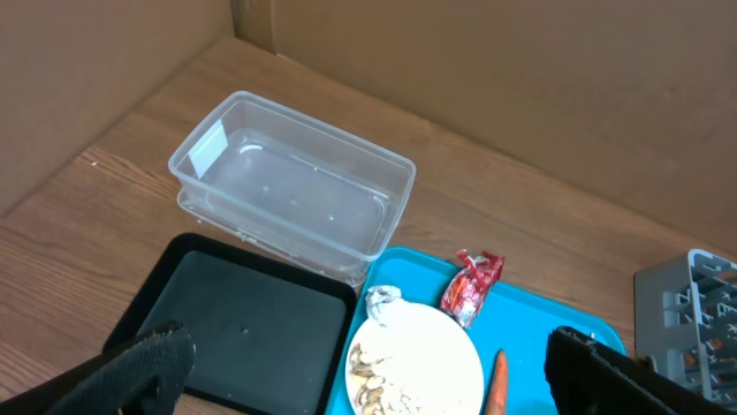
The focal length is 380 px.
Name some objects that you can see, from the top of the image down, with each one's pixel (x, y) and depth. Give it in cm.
- clear plastic container: [324, 198]; 62.9 cm
- red candy wrapper: [464, 297]; 56.0 cm
- crumpled white plastic: [384, 303]; 50.6 cm
- gray plastic basket: [685, 307]; 54.4 cm
- blue tray: [518, 322]; 57.7 cm
- white plate: [423, 331]; 53.0 cm
- black tray: [270, 336]; 50.0 cm

